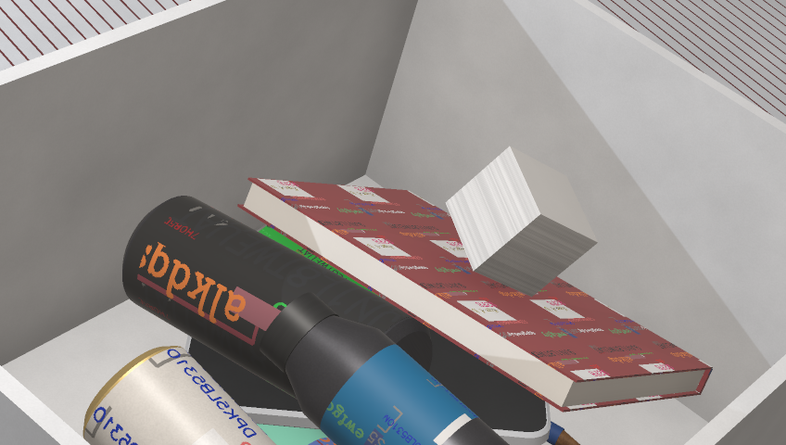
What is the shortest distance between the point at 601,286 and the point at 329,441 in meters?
0.22

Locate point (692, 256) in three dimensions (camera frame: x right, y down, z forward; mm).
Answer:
(148, 17, 835)

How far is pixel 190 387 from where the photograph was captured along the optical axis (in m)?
0.66

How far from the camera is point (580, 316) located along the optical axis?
72.6 centimetres

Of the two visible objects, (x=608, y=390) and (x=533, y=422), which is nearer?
(x=608, y=390)

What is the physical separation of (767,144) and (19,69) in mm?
343

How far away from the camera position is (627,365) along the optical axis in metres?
0.68

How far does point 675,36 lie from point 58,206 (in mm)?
574

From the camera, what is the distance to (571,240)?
702mm

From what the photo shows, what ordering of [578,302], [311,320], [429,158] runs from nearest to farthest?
[311,320], [578,302], [429,158]

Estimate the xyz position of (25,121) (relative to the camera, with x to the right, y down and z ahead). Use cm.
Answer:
(-14.8, -4.1, 68.3)

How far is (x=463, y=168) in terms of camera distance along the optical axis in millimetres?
910

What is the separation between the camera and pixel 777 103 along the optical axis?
45.03 inches

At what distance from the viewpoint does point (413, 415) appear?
0.61m

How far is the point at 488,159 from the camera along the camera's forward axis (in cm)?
89.6

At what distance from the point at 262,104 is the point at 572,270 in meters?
0.19

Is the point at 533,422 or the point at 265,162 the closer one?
the point at 533,422
